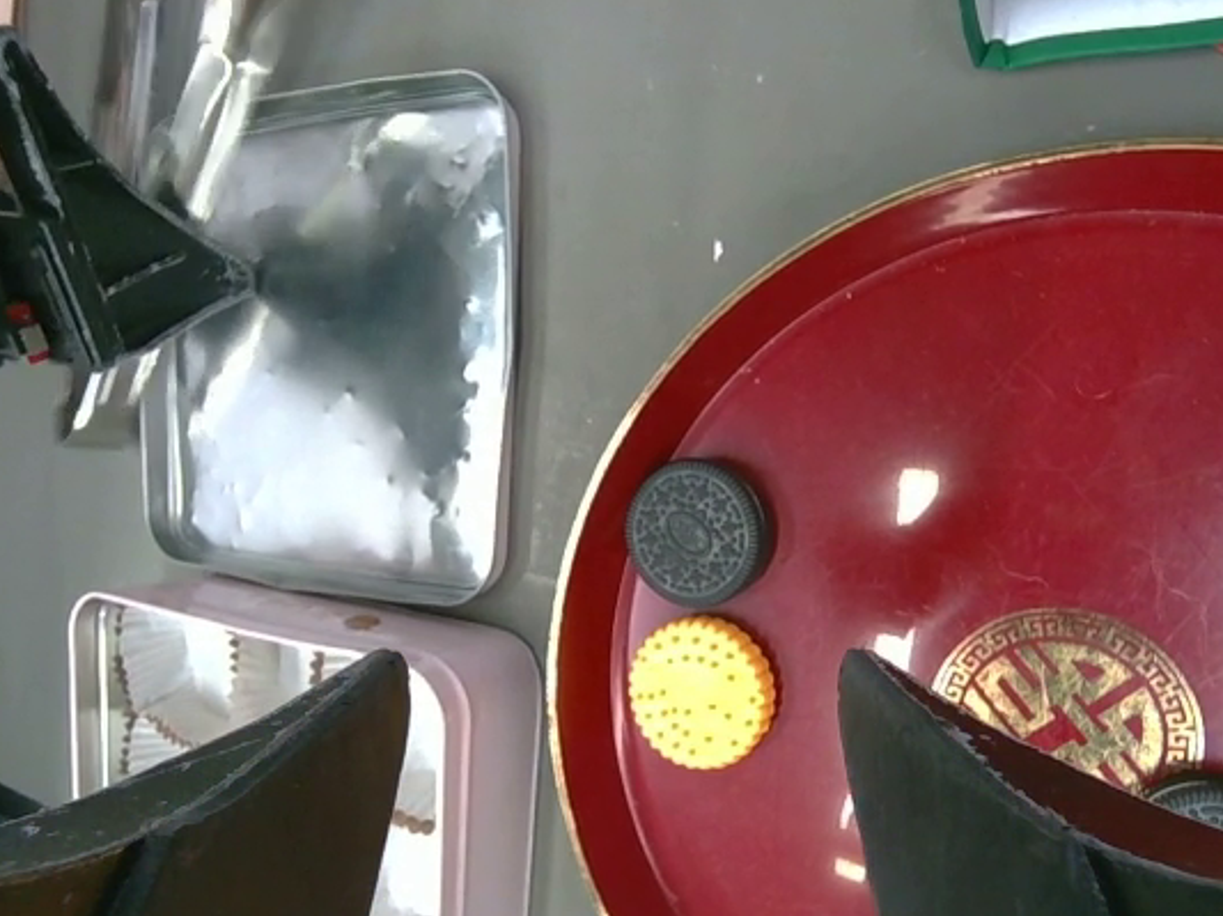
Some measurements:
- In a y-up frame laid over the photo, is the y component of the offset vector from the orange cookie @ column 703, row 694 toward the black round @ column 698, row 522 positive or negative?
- Positive.
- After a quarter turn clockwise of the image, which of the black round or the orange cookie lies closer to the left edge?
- The orange cookie.
